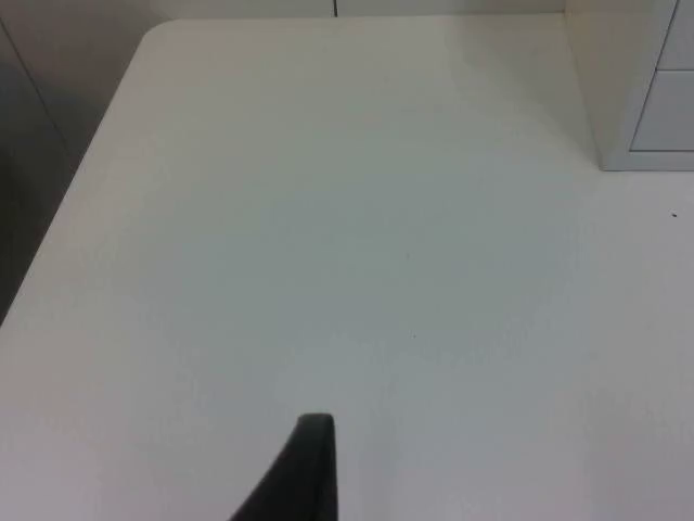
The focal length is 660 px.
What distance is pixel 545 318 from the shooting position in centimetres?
46.9

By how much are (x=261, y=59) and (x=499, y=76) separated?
244mm

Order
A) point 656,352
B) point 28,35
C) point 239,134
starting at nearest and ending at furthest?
point 656,352, point 239,134, point 28,35

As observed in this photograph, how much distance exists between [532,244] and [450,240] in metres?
0.063

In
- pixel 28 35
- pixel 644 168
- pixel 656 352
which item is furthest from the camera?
pixel 28 35

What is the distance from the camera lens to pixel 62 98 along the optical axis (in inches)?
34.29

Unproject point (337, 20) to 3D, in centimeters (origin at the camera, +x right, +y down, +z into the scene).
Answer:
(-1.5, -27.8, 73.8)

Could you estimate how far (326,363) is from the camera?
453 mm

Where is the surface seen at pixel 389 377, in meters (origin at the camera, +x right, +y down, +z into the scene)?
(0.026, 0.070, 0.444)

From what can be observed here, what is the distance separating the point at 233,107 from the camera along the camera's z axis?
64.6 cm

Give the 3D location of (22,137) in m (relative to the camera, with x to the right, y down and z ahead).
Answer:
(-0.459, -0.189, 0.936)

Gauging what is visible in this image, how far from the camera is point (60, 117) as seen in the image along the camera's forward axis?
2.949 feet

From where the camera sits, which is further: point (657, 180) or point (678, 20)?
point (657, 180)

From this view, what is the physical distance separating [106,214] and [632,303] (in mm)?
418

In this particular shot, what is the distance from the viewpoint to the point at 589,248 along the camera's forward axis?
20.01 inches

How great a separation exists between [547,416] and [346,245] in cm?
19.7

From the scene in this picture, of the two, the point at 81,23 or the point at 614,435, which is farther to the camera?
the point at 81,23

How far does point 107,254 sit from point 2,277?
0.668 m

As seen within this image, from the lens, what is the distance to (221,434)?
1.384 feet

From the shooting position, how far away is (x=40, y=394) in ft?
1.473

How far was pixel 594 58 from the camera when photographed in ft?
1.932

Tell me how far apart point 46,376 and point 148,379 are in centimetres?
7.1
